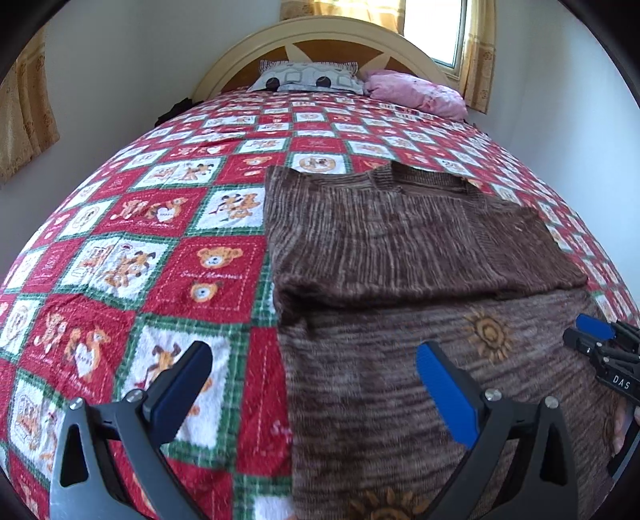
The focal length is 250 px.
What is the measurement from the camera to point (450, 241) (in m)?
0.23

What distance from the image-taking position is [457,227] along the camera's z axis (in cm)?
23.4

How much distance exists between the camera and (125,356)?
130mm

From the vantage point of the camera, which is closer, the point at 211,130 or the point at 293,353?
the point at 293,353

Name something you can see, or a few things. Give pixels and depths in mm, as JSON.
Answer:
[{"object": "teddy-bear quilt", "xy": [159, 223], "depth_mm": 235}]

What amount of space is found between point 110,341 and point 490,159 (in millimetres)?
907

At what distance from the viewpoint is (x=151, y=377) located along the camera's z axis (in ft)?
0.41

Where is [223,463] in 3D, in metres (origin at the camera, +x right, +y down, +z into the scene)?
(-0.048, 0.103, 0.096)

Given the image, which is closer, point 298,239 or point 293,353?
point 293,353

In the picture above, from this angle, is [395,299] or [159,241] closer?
[395,299]

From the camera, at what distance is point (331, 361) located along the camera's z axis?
0.14 metres

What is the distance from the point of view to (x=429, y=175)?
0.32 m

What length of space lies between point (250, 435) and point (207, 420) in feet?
0.09

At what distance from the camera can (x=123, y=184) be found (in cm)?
30.0

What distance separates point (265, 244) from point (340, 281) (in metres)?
0.08

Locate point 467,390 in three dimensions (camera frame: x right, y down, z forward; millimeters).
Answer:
(53, 40, 64)

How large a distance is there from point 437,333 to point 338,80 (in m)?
1.36

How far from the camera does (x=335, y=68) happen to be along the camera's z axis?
3.315ft
